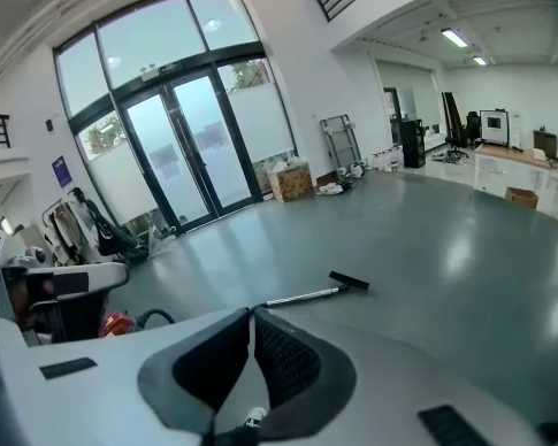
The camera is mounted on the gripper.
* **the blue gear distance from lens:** no blue gear in view
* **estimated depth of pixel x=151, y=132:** 2.07 m
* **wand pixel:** x=300, y=297
